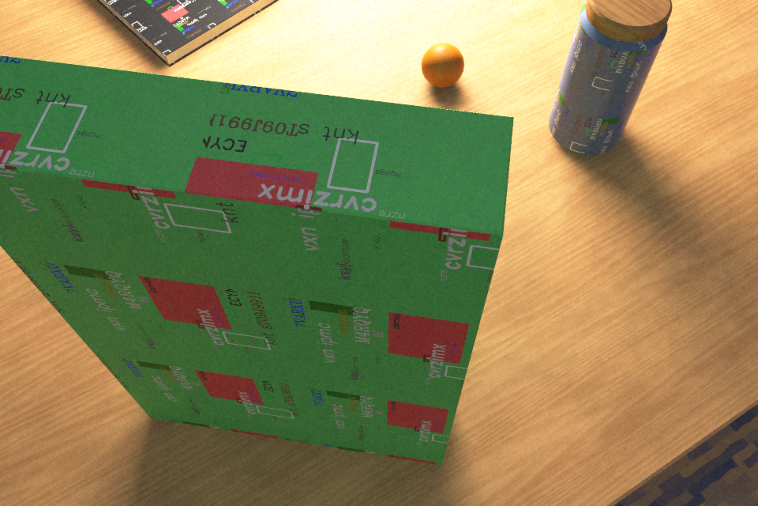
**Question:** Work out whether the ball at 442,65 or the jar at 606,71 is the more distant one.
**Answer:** the ball

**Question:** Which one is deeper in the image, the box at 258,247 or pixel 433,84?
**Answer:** pixel 433,84

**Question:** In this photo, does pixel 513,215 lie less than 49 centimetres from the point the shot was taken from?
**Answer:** no

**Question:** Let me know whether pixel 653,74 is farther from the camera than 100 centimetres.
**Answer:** no

